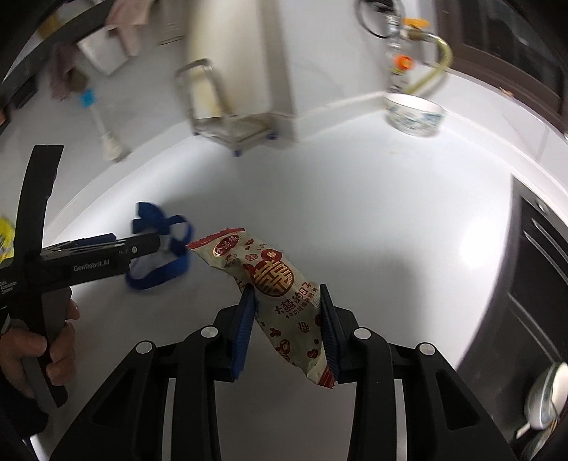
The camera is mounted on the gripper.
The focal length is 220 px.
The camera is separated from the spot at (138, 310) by 0.172 meters.
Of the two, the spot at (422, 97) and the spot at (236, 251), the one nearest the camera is the spot at (236, 251).
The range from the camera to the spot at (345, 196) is 0.229 meters.
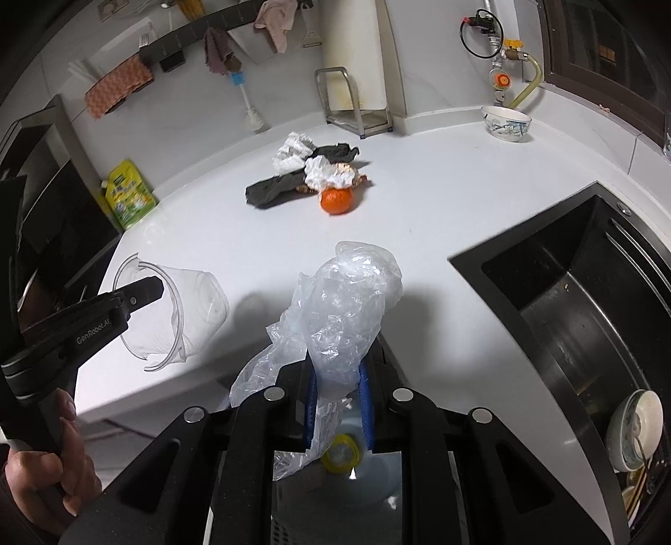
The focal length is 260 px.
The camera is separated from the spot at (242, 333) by 0.239 meters.
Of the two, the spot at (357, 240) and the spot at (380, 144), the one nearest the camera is the spot at (357, 240).
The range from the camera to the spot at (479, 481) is 0.044 meters.
